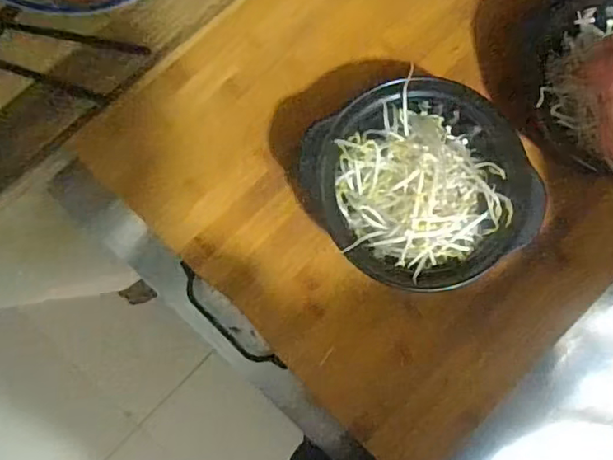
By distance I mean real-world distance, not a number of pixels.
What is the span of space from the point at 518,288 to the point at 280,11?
1.129 ft

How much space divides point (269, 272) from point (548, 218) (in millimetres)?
267

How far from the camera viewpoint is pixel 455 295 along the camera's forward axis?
529 mm

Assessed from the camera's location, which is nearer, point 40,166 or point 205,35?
point 205,35

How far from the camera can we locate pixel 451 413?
20.99 inches

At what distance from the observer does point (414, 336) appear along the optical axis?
52.7cm

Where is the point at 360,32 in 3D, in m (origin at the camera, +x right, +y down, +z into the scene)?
(0.052, -0.187, 0.550)

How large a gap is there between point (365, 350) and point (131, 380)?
36.08 inches

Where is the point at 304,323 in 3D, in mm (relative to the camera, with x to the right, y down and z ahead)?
(0, 84, 540)

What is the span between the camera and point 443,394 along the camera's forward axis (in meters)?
0.53

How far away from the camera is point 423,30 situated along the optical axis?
545 millimetres

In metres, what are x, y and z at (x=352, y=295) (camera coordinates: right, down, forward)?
(0.043, 0.060, 0.536)

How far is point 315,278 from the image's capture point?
1.775 feet

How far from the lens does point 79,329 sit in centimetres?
132.2

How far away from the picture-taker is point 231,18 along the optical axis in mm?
547

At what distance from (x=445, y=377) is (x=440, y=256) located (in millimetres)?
129

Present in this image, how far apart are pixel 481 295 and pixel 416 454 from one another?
0.505 ft

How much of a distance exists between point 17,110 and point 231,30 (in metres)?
0.20

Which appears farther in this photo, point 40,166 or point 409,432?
point 40,166

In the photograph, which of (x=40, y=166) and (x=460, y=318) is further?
(x=40, y=166)

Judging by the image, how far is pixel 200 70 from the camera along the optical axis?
0.55 metres
